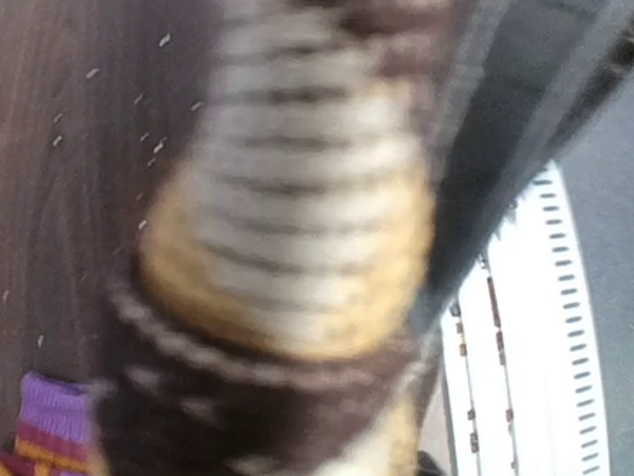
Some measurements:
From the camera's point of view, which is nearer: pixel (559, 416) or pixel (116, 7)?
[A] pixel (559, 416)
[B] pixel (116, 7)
A
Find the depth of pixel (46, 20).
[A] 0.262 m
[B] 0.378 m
B
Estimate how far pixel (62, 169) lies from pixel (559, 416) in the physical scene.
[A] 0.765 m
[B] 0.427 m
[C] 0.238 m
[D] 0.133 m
B
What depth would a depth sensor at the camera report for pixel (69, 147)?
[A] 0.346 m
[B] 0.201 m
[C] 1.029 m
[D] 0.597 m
A
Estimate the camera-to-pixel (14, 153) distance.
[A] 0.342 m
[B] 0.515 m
A
